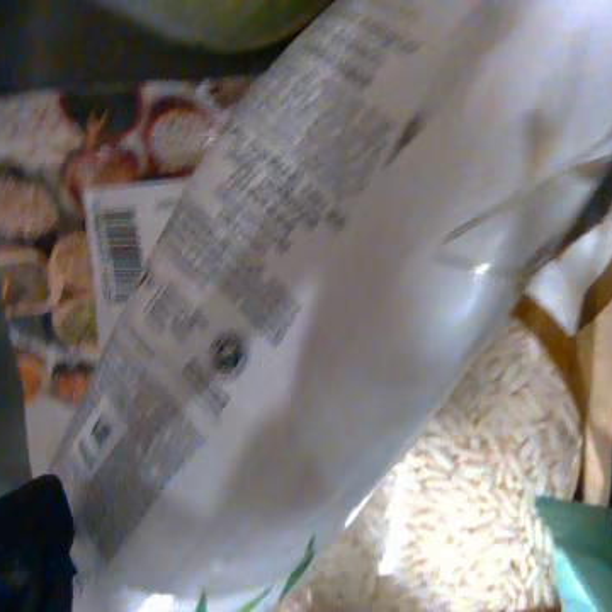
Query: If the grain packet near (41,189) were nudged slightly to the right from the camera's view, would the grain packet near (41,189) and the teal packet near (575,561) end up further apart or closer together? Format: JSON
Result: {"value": "closer together"}
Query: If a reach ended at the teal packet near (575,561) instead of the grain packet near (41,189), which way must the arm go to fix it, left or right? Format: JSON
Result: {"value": "left"}
